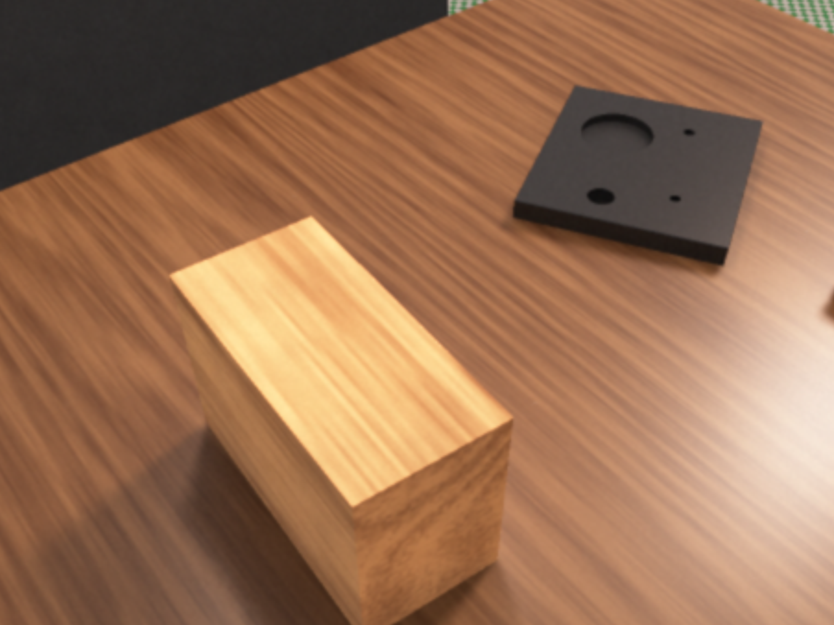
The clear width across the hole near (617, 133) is 4.1 centimetres.
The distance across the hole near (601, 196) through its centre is 1.5 centimetres.
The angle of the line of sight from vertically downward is 47 degrees.
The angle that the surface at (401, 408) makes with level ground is 0 degrees.
